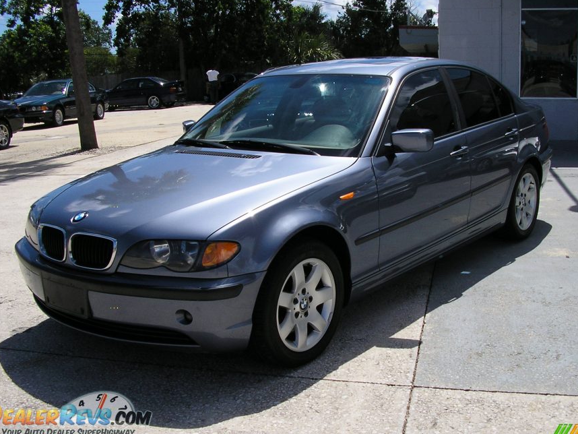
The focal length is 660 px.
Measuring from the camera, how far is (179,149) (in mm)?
4611

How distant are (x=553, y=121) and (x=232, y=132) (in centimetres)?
909

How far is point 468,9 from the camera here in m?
12.0

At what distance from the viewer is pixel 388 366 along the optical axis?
3677 mm

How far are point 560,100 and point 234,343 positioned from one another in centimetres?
1046

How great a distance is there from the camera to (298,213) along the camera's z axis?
351cm

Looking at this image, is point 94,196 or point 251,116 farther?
point 251,116

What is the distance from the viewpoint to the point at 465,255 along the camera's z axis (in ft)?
18.7

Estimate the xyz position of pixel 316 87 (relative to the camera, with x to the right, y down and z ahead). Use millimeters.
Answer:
(193, -910, 4664)

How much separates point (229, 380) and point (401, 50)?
62745 millimetres

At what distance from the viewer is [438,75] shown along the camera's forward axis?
496cm

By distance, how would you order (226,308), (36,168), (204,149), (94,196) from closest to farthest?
1. (226,308)
2. (94,196)
3. (204,149)
4. (36,168)

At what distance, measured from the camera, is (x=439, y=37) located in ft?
40.1

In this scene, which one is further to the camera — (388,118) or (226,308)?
(388,118)

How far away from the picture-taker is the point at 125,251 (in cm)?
329

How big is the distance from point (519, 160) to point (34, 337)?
4.03 meters

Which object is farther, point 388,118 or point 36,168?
point 36,168

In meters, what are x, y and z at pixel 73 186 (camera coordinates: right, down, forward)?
(-1.36, -0.19, 4.18)

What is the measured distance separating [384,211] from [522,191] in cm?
230

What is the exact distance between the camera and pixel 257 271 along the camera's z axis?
129 inches

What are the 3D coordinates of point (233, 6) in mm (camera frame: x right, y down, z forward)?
(-3091, -11717, 36825)

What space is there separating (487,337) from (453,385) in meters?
0.67

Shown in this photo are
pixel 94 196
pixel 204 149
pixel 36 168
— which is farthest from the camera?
pixel 36 168
